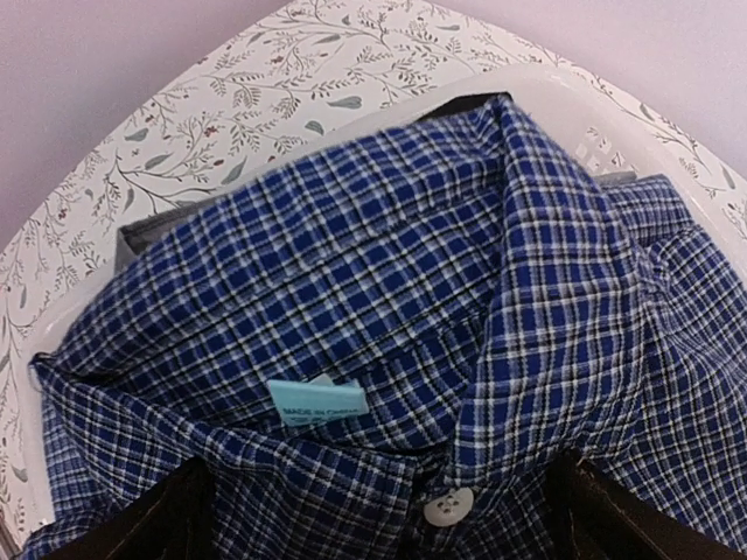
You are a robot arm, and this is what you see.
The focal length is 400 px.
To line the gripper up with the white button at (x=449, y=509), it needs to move 15 mm right.
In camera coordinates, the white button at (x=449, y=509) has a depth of 76 mm.
